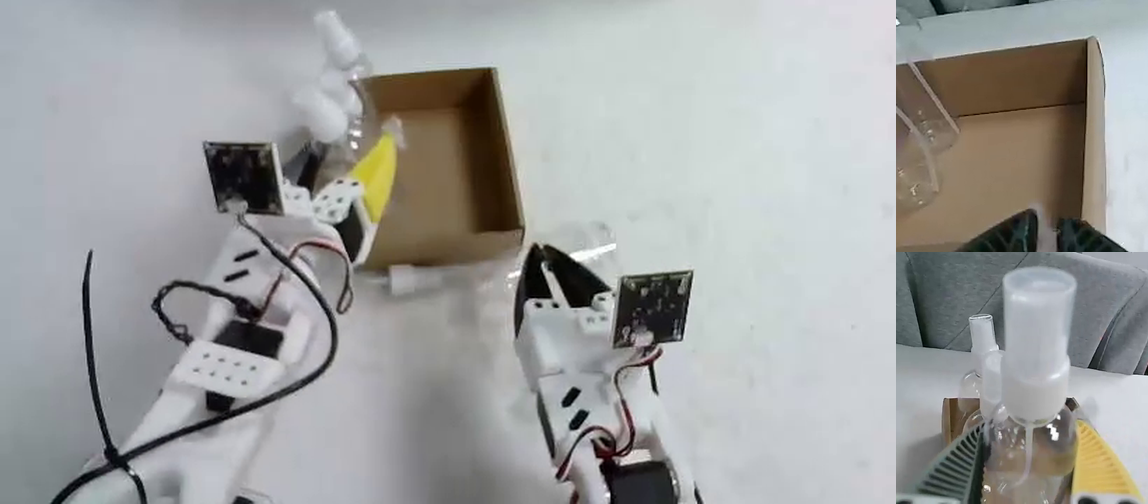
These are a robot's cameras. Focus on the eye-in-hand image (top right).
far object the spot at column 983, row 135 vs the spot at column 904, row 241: spot at column 983, row 135
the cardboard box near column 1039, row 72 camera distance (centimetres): 34
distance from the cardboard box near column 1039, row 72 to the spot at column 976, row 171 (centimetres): 8
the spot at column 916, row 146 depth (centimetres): 31
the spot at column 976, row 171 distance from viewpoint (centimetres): 32
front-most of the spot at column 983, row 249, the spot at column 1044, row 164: spot at column 983, row 249
